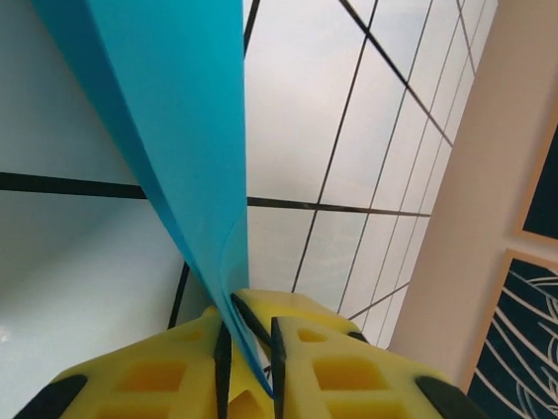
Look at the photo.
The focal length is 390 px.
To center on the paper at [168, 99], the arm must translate left.
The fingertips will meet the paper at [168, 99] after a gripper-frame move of 23 mm left, 47 mm up and 38 mm forward.
